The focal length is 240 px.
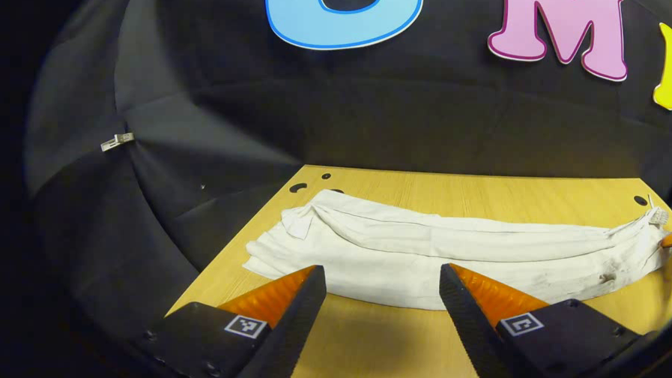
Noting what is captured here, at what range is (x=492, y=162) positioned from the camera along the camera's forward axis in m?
0.46

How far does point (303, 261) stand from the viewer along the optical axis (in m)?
0.39

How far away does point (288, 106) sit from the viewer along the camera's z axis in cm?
50.1

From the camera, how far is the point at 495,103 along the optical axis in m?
0.35

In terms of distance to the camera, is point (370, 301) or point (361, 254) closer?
point (370, 301)

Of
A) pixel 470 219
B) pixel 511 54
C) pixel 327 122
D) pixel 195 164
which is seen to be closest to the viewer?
pixel 511 54

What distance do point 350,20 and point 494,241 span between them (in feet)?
1.61

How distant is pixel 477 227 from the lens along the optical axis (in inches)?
14.63

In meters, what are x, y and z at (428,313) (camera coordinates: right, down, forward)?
(0.113, 0.196, 0.266)

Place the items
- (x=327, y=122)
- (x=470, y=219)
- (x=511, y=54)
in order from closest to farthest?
(x=511, y=54)
(x=470, y=219)
(x=327, y=122)

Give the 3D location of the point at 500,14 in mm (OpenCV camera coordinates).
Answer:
(250, -317, 216)

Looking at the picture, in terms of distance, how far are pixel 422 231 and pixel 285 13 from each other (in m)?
0.51

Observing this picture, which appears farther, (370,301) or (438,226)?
(438,226)

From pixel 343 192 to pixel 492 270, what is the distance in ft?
1.21

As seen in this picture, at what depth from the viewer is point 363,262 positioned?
0.37 m

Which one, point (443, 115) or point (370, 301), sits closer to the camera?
point (370, 301)

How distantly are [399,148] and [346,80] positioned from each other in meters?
0.21

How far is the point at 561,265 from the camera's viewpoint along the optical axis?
9.21 inches

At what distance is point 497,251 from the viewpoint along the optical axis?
312 mm

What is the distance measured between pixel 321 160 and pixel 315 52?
12.61 inches

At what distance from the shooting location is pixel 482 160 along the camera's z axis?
1.526 ft

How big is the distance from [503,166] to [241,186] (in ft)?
2.35

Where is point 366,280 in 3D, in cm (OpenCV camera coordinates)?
(4.0, 15.5, 33.3)
